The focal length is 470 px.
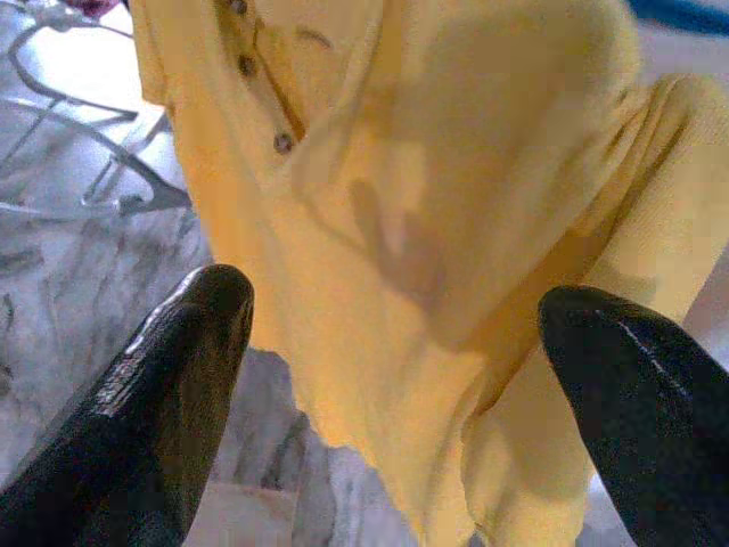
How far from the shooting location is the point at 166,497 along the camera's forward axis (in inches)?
2.50

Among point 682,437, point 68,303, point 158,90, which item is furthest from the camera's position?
point 68,303

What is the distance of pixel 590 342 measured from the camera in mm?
83

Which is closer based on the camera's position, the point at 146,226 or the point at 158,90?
the point at 158,90

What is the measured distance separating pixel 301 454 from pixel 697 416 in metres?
0.743

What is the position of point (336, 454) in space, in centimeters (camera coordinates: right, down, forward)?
(-4.9, 29.0, 73.6)

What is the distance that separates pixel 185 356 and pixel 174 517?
0.024 metres

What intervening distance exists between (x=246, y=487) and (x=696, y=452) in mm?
752

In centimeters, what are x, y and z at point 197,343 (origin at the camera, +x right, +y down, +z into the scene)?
(-2.6, 1.1, 7.0)

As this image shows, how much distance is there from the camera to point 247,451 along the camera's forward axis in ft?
2.418

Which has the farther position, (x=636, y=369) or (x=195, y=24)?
(x=195, y=24)

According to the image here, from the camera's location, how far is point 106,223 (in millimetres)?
991

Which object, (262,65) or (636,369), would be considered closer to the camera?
(636,369)

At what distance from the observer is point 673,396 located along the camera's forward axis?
6.3 cm

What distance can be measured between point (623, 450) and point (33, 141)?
1.421 m

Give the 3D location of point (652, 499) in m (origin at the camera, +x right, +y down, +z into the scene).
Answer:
(0.042, 0.033, 0.067)

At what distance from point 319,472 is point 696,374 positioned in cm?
73.1

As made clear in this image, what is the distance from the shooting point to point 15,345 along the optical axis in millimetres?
838

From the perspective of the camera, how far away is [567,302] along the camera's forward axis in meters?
0.094

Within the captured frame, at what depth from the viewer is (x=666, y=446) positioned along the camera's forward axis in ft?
0.210

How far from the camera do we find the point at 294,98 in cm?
24.5

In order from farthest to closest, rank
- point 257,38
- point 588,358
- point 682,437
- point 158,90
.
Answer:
1. point 158,90
2. point 257,38
3. point 588,358
4. point 682,437
